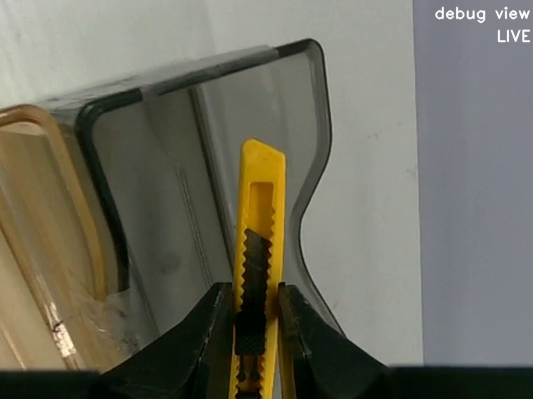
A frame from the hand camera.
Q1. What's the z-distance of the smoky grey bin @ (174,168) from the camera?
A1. ~18.9 cm

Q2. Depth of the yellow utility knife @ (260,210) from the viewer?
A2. ~13.3 cm

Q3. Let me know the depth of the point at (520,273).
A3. ~32.1 cm

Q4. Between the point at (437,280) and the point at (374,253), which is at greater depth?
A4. The point at (437,280)

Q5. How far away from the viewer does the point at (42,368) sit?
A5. ~16.8 cm

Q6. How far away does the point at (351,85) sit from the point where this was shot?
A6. ~25.9 cm

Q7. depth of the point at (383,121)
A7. ~28.4 cm

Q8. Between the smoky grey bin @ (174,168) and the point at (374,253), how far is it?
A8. ~16.4 cm

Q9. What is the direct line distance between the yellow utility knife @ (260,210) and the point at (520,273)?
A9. ~26.0 cm

